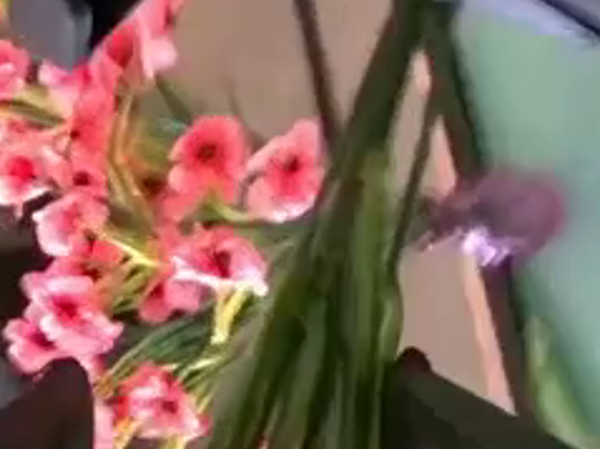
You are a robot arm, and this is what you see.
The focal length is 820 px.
Guess how far the point at (541,191) is from the lens. I need it in cm.
=> Approximately 54.5 cm.
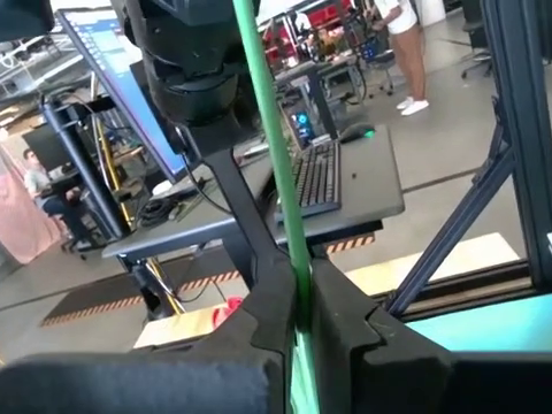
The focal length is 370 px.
Guess how far the point at (56,51) is from the lens. I need it in cm.
=> Approximately 464.6 cm.
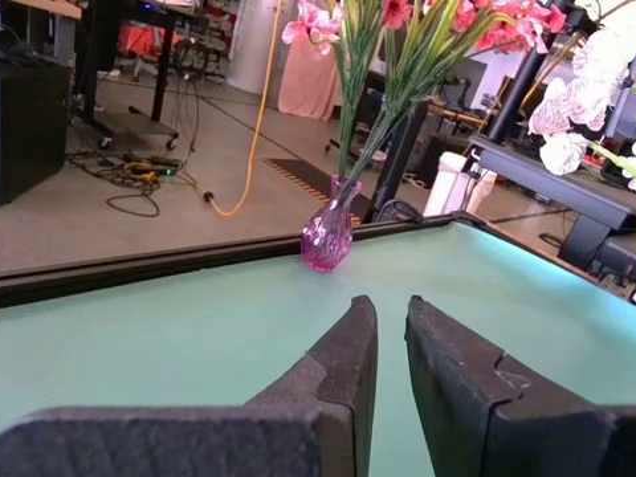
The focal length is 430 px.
Guess how far the point at (619,257) is from the lens. I need it in cm.
=> Approximately 87.6 cm.
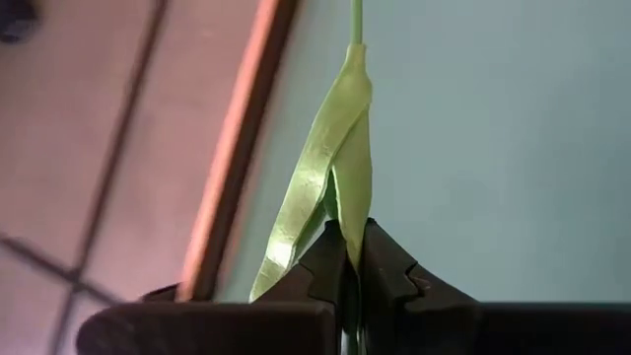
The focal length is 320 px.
Guess how far the point at (167,293) is from the lens. I need it in cm.
=> Approximately 32.7 cm.
